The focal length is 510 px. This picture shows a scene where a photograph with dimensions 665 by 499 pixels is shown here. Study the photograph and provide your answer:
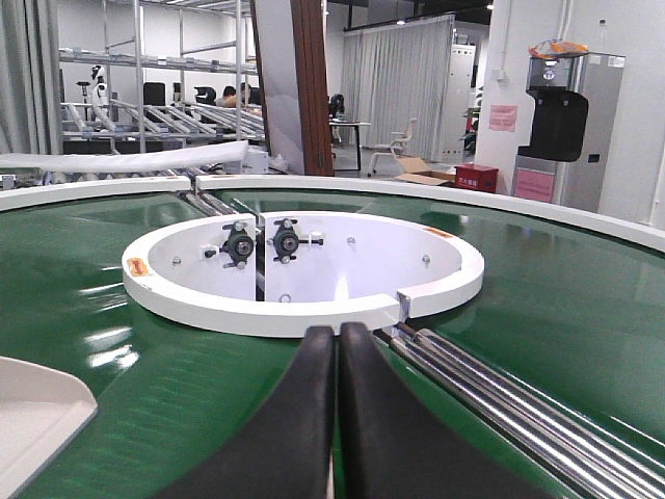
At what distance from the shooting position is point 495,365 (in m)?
0.64

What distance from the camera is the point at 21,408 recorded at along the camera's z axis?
50.7 centimetres

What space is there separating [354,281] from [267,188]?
25.69 inches

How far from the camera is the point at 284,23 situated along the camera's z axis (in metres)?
2.05

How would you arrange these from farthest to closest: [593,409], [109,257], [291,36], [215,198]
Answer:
[291,36] > [215,198] > [109,257] > [593,409]

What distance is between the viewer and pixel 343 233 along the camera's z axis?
121.4cm

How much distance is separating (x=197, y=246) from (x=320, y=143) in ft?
3.91

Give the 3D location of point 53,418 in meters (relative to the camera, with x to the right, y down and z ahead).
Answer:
(-0.265, 0.178, 0.493)

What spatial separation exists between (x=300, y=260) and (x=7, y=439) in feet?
2.59

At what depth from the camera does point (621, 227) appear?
1.29 meters

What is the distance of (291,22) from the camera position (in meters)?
2.00

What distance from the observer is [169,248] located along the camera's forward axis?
0.98 meters

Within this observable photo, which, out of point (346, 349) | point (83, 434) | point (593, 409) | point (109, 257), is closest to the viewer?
point (346, 349)

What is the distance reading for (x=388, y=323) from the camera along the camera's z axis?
0.71 m

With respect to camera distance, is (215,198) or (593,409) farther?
(215,198)

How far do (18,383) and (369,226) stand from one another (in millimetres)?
805

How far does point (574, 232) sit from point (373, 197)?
618 mm

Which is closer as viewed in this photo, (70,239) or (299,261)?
(70,239)

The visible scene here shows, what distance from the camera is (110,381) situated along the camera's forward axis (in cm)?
56.4

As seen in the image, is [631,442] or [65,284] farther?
[65,284]

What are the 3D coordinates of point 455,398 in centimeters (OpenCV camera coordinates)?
(13.5, 18.3, 56.7)

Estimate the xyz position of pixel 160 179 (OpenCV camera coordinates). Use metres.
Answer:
(-0.524, -0.160, 1.575)

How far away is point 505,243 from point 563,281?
0.802ft
